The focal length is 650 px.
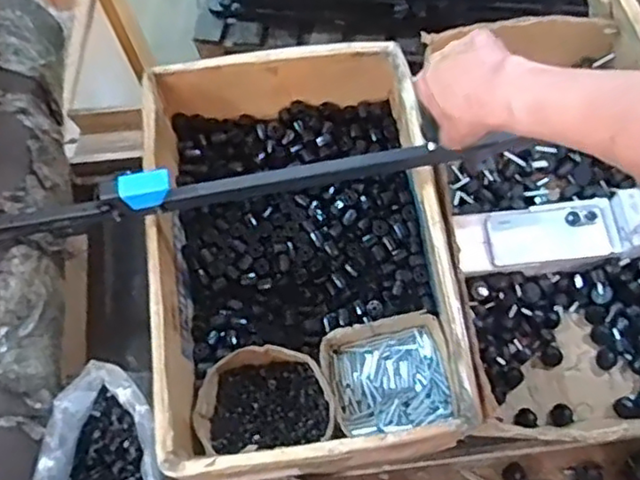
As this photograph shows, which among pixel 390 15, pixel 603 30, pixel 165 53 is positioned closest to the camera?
pixel 603 30

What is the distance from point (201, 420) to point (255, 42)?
129.8 cm

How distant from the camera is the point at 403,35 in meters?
1.76

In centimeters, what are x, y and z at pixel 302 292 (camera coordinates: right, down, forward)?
(-2.3, 7.3, 90.2)

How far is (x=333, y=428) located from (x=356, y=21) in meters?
1.28

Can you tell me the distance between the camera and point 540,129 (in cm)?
52.3

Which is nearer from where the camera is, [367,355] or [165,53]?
[367,355]

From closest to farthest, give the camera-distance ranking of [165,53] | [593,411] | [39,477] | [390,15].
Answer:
[39,477]
[593,411]
[390,15]
[165,53]

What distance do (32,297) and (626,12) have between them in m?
0.86

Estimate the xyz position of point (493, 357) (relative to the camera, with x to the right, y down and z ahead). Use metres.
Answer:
(0.230, 0.155, 0.843)

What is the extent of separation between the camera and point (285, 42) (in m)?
1.85

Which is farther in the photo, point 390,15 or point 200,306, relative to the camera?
point 390,15

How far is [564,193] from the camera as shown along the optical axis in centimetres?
96.2

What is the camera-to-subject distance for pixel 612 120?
46.4 cm

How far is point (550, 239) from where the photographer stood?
0.85 metres

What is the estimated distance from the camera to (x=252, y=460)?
2.234 feet

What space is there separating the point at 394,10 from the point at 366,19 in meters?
0.08

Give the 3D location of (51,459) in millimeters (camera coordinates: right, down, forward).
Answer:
(-284, 234, 708)

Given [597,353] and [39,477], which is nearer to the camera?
[39,477]

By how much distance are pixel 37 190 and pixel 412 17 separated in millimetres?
1217

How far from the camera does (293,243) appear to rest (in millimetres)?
916

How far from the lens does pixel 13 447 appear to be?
714 millimetres

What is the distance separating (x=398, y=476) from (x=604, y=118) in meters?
0.57
